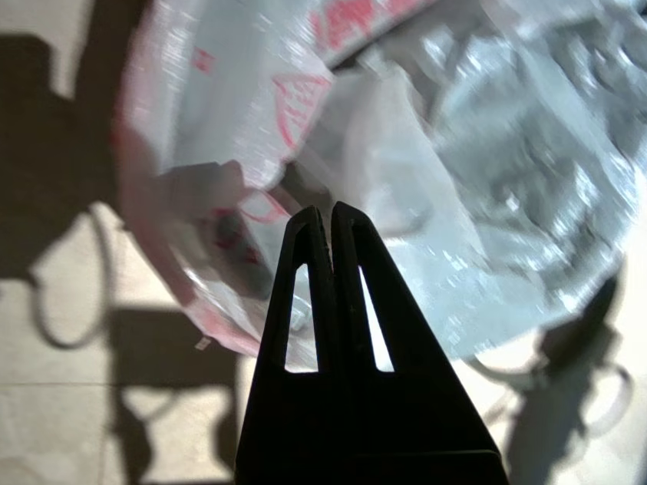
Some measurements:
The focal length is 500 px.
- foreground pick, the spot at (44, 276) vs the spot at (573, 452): The spot at (44, 276).
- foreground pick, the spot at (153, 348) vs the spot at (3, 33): The spot at (3, 33).
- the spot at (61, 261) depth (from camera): 0.462 metres.
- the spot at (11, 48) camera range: 0.409 metres.
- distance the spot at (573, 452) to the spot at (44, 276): 0.776 metres.
